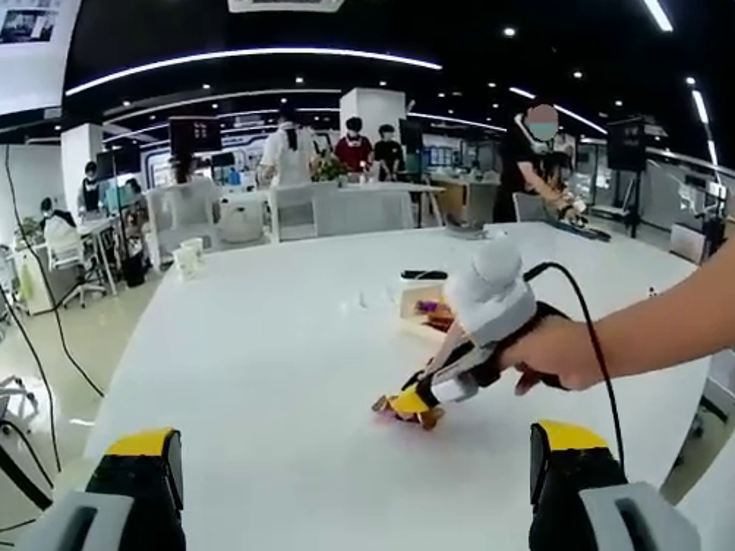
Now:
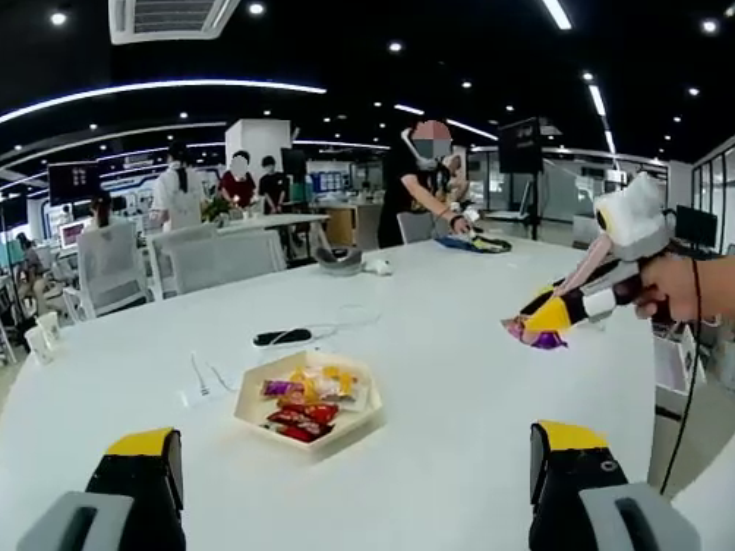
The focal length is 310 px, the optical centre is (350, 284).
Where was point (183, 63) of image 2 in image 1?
[299, 32]
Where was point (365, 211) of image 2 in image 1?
[477, 189]
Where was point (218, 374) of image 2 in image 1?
[375, 292]
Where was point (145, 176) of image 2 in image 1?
[254, 136]
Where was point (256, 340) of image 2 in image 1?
[404, 274]
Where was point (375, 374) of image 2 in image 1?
hidden
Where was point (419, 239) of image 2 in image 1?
[532, 219]
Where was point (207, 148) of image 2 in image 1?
[319, 113]
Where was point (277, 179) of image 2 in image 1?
[391, 147]
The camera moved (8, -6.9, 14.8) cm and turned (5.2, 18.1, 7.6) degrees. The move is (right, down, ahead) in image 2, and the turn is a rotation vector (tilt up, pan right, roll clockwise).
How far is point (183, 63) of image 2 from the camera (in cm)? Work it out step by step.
Match in image 1: (299, 32)
Lens distortion: too large to triangulate
Depth ~ 265.2 cm
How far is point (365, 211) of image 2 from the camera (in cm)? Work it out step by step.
Match in image 1: (477, 189)
Lens distortion: too large to triangulate
Depth ~ 478.3 cm
